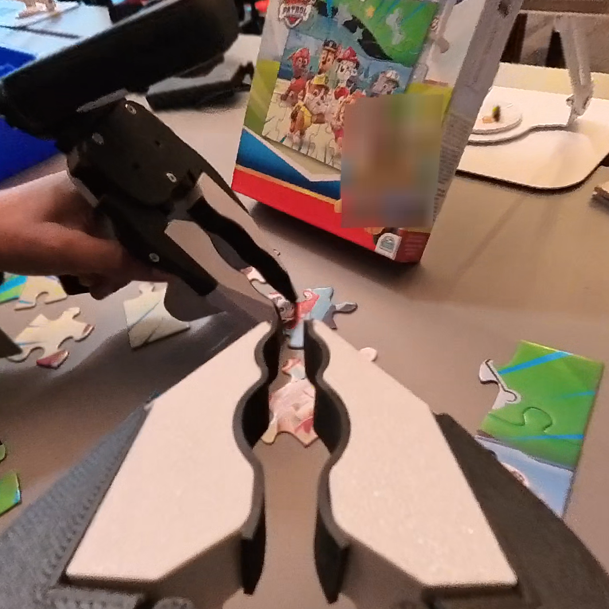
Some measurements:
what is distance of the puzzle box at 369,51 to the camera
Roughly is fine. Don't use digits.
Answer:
Thirty-three centimetres
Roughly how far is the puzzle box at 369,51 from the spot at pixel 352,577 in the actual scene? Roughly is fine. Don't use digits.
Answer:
Thirty-three centimetres
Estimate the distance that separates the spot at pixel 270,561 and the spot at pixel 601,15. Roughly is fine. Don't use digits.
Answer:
Thirty-six centimetres
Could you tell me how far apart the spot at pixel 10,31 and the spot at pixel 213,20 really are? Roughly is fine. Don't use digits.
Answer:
One hundred twenty-five centimetres
